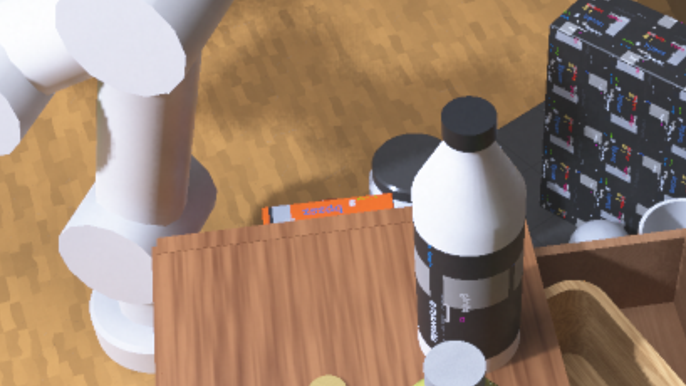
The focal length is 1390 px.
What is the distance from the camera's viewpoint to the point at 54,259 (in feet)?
4.114

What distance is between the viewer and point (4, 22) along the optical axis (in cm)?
92.9

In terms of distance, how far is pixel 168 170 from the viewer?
1011mm

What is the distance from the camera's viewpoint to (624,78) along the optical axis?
3.529ft

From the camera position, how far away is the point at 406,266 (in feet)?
3.010

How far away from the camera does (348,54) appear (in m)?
1.417

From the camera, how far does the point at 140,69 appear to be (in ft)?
2.944

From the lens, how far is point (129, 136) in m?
0.975

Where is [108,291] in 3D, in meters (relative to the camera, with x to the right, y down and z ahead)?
(-0.184, 0.077, 1.103)

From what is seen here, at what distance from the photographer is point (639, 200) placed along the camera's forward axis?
1151mm
